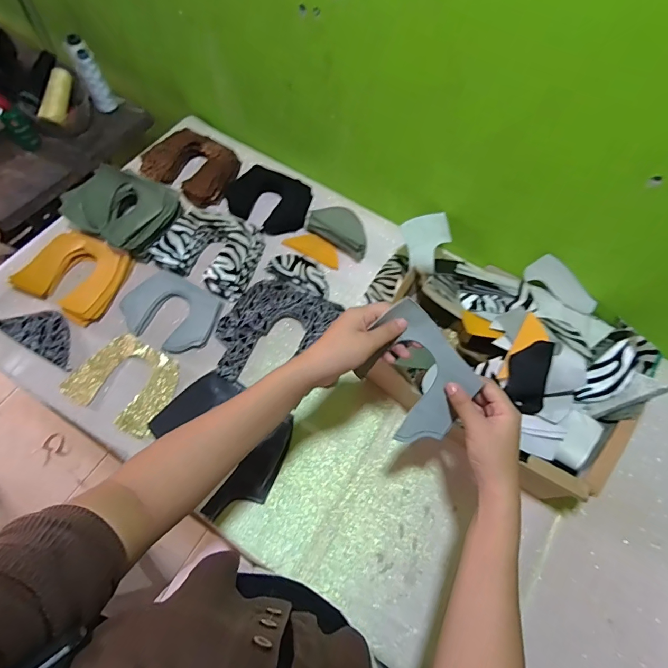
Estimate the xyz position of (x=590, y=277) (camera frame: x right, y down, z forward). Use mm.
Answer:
(412, -90, 642)

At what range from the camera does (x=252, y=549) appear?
524 millimetres

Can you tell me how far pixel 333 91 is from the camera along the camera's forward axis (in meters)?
0.626

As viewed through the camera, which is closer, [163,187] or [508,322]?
[508,322]

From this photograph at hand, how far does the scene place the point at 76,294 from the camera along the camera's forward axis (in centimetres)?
65.4

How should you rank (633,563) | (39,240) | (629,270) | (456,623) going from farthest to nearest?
(39,240), (629,270), (633,563), (456,623)

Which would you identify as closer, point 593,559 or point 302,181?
point 593,559

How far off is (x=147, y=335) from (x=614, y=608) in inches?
29.64

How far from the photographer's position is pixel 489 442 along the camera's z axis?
390 millimetres

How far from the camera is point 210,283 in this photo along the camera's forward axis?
0.667m

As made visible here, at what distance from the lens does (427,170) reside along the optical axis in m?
0.652

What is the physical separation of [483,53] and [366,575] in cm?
68.1

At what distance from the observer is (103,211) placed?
26.96 inches

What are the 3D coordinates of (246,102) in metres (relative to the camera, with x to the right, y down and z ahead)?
(-0.165, -0.434, 0.750)

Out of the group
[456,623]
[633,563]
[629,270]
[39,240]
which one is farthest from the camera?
[39,240]

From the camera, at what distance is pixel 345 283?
2.325 feet

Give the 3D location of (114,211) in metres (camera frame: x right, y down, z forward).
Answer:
(-0.383, -0.213, 0.698)

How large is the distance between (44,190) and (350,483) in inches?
30.63

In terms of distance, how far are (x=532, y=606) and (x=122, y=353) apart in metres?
0.681

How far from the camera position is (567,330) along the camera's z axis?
22.30 inches

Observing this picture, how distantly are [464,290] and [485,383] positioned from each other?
0.282 m

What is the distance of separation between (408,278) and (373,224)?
21.1 centimetres

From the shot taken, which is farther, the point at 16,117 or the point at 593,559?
the point at 16,117
